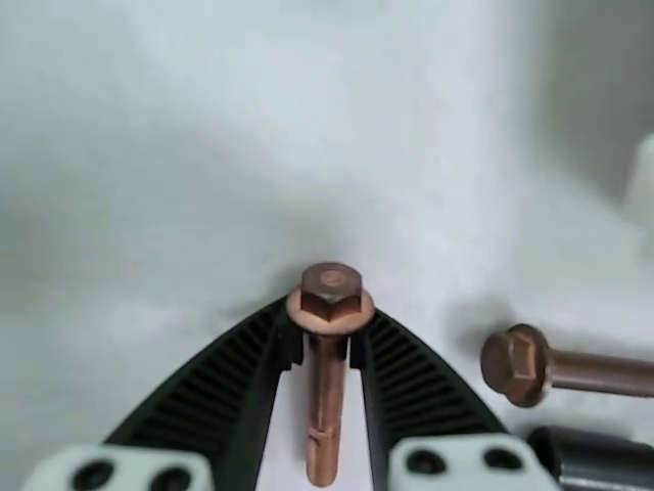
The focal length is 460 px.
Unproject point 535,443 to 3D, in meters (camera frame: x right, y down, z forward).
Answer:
(0.059, 0.056, 0.131)

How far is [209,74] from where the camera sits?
0.290 ft

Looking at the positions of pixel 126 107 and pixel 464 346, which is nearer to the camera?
pixel 126 107

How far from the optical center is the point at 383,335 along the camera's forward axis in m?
0.108

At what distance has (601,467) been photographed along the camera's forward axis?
0.392 ft

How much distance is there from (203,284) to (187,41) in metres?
0.053

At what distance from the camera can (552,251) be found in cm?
10.6

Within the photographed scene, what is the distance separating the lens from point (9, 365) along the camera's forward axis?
0.393 feet

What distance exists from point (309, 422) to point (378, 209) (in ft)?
0.213

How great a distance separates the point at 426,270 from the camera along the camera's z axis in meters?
0.108

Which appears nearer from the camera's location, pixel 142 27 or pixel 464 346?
pixel 142 27

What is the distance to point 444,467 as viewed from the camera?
0.072 metres

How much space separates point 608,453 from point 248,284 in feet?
0.344

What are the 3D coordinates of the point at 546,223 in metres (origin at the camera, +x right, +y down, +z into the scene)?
(0.049, -0.005, 0.103)

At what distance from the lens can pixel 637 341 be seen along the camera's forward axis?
11.8cm

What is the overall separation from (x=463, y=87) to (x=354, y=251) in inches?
1.61

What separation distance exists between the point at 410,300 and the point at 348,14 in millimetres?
64

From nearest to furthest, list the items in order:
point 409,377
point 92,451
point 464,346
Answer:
point 92,451
point 409,377
point 464,346

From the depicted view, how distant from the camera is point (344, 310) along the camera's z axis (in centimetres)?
10.4

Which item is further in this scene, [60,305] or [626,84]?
[60,305]

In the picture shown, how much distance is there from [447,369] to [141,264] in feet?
0.236

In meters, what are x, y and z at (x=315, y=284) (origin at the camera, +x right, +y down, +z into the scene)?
(-0.003, 0.009, 0.106)

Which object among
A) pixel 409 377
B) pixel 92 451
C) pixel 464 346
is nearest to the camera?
pixel 92 451
